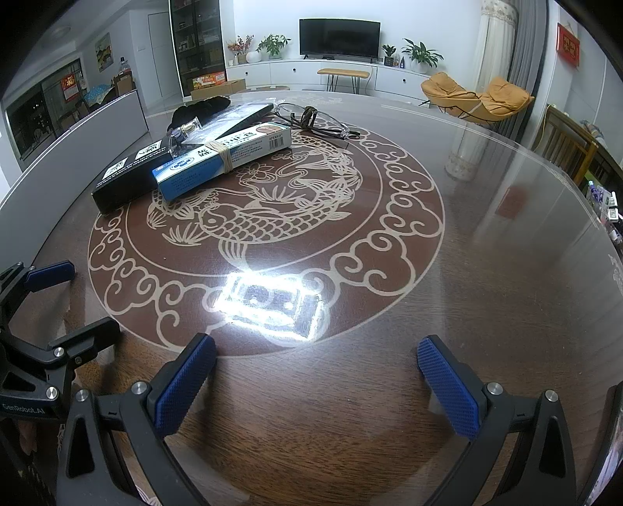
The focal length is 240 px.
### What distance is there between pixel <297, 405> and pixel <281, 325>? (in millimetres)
42 millimetres

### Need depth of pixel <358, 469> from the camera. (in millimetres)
79 millimetres

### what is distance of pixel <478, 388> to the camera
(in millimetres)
62 millimetres

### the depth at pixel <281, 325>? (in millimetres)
123 millimetres

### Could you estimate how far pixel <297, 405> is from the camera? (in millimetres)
99 millimetres

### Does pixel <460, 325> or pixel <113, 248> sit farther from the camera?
pixel <113, 248>

